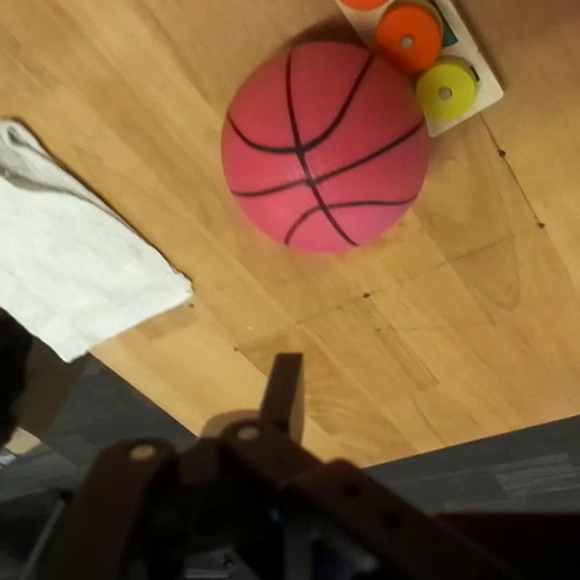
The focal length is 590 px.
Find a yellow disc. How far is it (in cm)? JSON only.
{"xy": [447, 83], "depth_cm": 34.9}
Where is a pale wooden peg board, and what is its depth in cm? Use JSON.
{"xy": [361, 22], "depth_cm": 32.8}
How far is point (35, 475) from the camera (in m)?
2.63
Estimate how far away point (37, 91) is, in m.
0.41
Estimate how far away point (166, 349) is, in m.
0.59
